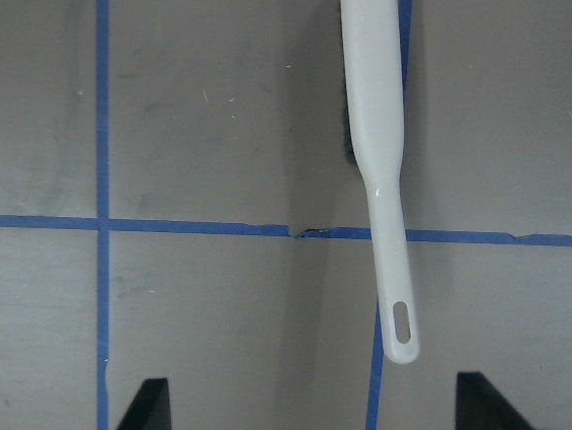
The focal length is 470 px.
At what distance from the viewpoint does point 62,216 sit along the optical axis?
1.243 ft

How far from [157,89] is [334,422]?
32.3 cm

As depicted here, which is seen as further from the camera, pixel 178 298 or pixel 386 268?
pixel 178 298

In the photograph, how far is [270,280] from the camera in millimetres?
398

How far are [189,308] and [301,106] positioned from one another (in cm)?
19.2

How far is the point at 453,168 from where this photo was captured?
0.391 m

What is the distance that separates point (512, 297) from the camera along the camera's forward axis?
41.2 cm

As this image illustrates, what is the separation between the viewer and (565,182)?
1.306 feet

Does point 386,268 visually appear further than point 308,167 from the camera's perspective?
No

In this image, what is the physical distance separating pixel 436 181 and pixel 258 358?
0.213 meters

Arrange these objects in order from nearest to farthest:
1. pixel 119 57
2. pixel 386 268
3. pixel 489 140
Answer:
1. pixel 386 268
2. pixel 119 57
3. pixel 489 140

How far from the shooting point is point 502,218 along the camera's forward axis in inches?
15.76

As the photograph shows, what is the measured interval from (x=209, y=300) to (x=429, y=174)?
212mm

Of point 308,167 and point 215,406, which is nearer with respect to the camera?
point 308,167

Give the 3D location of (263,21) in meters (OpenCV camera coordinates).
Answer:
(-0.017, -0.150, 0.365)

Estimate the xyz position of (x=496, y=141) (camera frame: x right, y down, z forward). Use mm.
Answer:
(172, -60, 390)

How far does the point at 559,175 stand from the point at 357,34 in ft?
0.704

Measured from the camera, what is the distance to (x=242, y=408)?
1.357ft

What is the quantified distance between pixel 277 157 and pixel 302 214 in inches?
2.00

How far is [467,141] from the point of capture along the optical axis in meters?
0.388

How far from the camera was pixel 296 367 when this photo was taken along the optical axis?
411mm

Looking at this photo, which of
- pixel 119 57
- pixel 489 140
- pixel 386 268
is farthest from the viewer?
pixel 489 140

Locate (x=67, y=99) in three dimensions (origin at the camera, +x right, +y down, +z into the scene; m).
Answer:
(-0.172, -0.091, 0.365)
